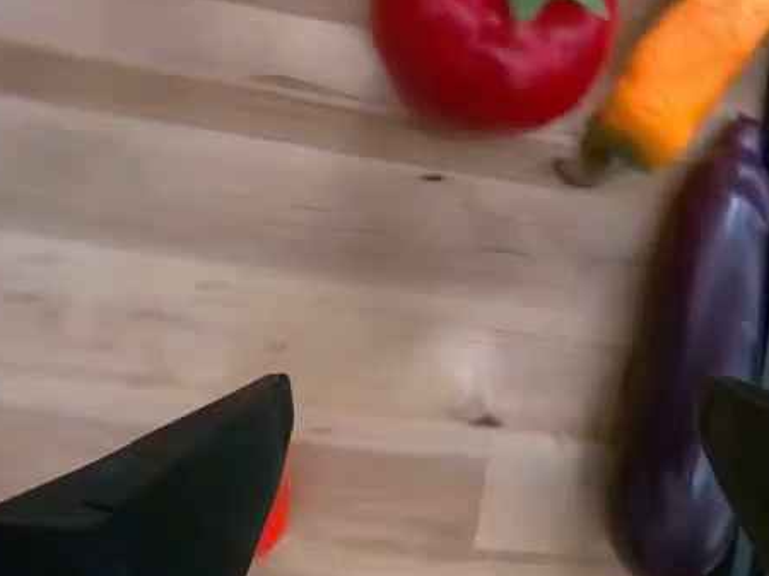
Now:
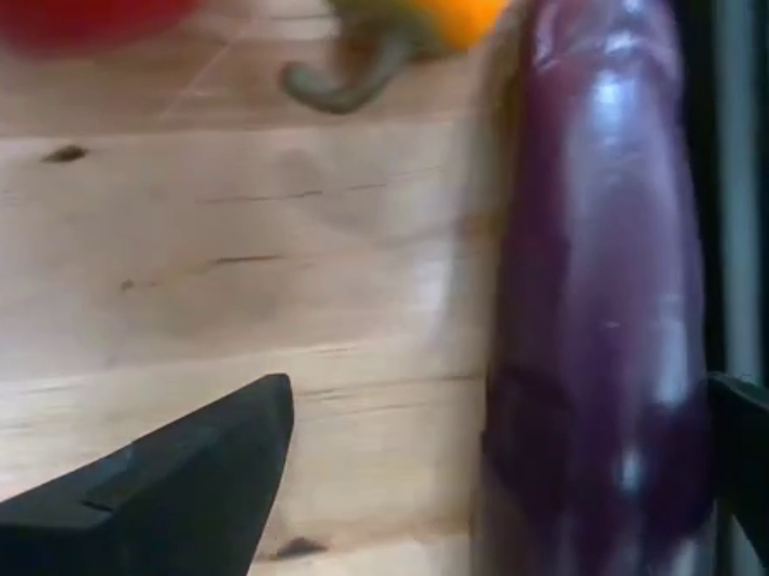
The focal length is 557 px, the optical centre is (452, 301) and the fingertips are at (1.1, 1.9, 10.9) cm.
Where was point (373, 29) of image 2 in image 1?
[609, 150]
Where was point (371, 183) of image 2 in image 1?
[581, 226]
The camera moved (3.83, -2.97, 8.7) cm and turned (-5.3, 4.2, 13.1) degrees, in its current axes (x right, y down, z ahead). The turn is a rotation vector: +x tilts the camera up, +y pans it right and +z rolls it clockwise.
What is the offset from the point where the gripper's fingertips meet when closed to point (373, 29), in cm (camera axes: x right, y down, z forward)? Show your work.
Same point in image 1: (609, 150)
Lens distortion: small
With the camera's turn undone = (609, 150) rotated by (5.3, -4.2, -13.1) degrees = (526, 68)
Shift in x = 526 - 373 = 153 px
Pixels from centre = 526 - 452 = 74 px
Depth = (focal length * move right - pixels from centre * move ahead) / shift = (557 * 3.83 - 74 * 8.7) / 153 = (2133.31 - 643.8) / 153 = 1489.51 / 153 = 9.7 cm
Right of the camera = (x - centre x) * depth / focal length = (373 - 452) * 9.7 / 557 = -1.4 cm
Down from the camera = (y - centre y) * depth / focal length = (29 - 301) * 9.7 / 557 = -4.7 cm
From the fingertips = (right, down, depth) - fingertips = (-1.4, -4.7, 9.7) - (1.1, 1.9, 10.9) = (-2.5, -6.6, -1.2) cm
Between the fingers? no
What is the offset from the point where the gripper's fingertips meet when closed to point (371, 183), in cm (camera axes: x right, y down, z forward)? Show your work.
Same point in image 1: (581, 226)
Lens distortion: small
With the camera's turn undone = (581, 226) rotated by (5.3, -4.2, -13.1) degrees = (515, 151)
Shift in x = 515 - 371 = 144 px
Pixels from centre = 515 - 452 = 63 px
Depth = (focal length * move right - pixels from centre * move ahead) / shift = (557 * 3.83 - 63 * 8.7) / 144 = (2133.31 - 548.1) / 144 = 1585.21 / 144 = 11.0 cm
Right of the camera = (x - centre x) * depth / focal length = (371 - 452) * 11.0 / 557 = -1.6 cm
Down from the camera = (y - centre y) * depth / focal length = (183 - 301) * 11.0 / 557 = -2.3 cm
From the fingertips = (right, down, depth) - fingertips = (-1.6, -2.3, 11.0) - (1.1, 1.9, 10.9) = (-2.7, -4.2, 0.1) cm
Between the fingers? no
